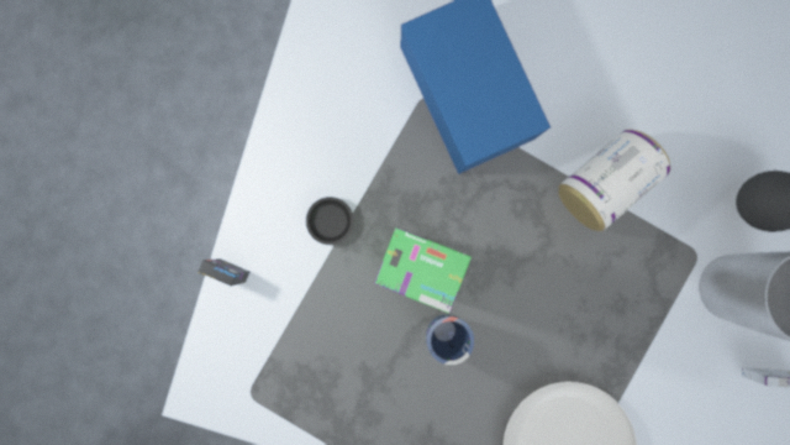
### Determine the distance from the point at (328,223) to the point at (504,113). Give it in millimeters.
252

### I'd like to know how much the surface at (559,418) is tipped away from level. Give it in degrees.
0

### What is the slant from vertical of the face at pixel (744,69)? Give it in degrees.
90

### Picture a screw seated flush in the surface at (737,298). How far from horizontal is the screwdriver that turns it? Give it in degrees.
3

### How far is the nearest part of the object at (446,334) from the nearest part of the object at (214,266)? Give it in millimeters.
230

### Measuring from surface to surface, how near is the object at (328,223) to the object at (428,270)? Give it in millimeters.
51

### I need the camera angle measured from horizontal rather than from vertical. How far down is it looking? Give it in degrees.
88

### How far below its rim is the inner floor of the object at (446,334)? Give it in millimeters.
69

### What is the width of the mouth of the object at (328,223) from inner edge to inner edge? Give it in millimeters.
53

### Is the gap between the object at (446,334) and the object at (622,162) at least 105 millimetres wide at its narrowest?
yes

